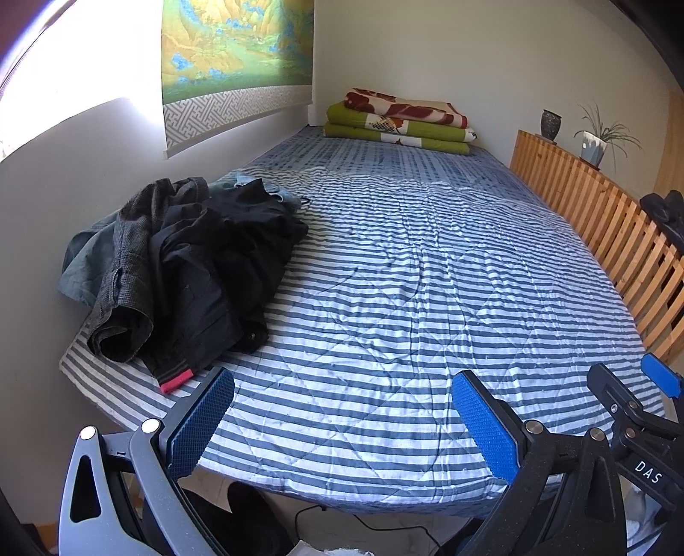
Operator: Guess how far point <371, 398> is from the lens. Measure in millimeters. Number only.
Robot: 343
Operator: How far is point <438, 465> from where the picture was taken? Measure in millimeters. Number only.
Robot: 266
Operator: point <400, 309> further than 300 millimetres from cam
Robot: Yep.
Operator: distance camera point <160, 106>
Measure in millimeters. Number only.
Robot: 458
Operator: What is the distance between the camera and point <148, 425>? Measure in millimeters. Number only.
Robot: 62
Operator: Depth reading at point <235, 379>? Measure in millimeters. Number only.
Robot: 354
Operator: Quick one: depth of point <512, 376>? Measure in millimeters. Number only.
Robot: 355
